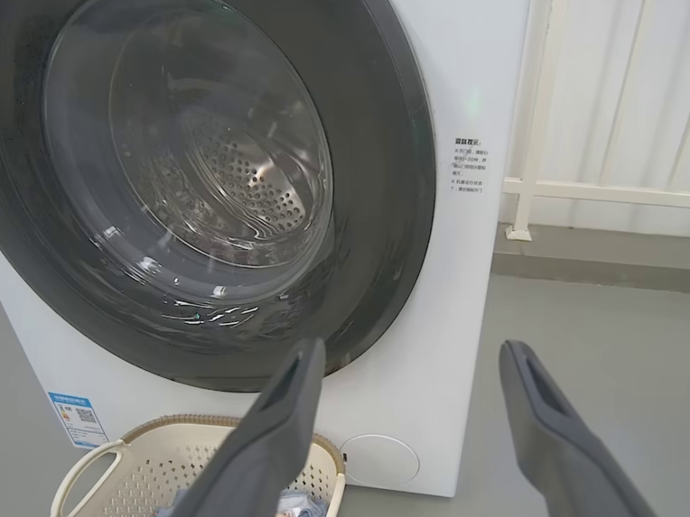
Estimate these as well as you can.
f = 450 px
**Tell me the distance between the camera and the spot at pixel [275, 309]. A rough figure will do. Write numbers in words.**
Four hundred seventy-four millimetres.

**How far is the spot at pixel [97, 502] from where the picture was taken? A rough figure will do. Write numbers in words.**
Five hundred five millimetres.

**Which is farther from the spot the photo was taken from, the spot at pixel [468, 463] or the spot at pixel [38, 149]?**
The spot at pixel [468, 463].

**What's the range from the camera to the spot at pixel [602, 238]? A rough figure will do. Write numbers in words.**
One thousand two hundred seven millimetres.

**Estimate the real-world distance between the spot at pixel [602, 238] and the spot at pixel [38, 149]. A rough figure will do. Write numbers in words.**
One thousand two hundred seventy-five millimetres.

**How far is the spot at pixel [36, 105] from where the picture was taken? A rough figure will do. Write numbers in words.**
Four hundred forty-seven millimetres.

